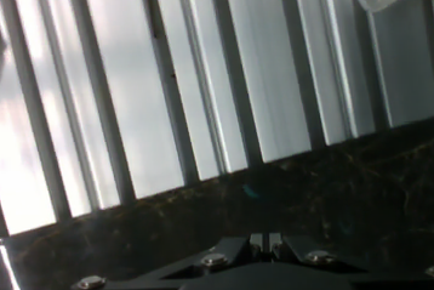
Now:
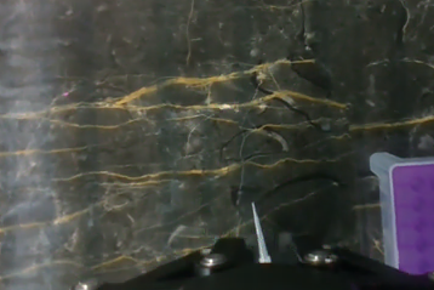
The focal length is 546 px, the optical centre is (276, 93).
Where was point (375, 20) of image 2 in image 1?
[379, 203]
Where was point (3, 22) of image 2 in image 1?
[78, 262]
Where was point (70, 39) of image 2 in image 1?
[134, 265]
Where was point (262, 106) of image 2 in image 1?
hidden
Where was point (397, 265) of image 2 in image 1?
out of view
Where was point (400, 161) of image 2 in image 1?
out of view
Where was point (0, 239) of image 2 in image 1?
out of view
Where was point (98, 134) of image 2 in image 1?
out of view
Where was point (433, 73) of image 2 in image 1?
out of view
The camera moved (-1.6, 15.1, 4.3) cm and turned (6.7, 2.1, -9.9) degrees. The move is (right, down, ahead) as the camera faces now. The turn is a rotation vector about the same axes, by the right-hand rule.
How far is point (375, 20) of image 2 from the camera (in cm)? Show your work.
Same point in image 1: (379, 203)
Lens distortion: small
With the camera's turn undone = (379, 203) rotated by (-6.7, -2.1, 9.9) degrees = (335, 285)
Shift in y = 285 - 20 = 265 px
Pixels from centre = 285 - 93 = 192 px
Depth = (focal length * move down - pixels from centre * move ahead) / shift = (546 * 15.1 - 192 * 4.3) / 265 = (8244.6 - 825.6) / 265 = 7419 / 265 = 28.0 cm
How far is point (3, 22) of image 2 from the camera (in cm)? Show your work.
Same point in image 1: (78, 262)
Lens distortion: small
With the camera's turn undone = (78, 262) rotated by (-6.7, -2.1, 9.9) degrees = (13, 297)
Shift in y = 297 - 22 = 275 px
Pixels from centre = 297 - 93 = 204 px
Depth = (focal length * move down - pixels from centre * move ahead) / shift = (546 * 15.1 - 204 * 4.3) / 275 = (8244.6 - 877.2) / 275 = 7367.4 / 275 = 26.8 cm
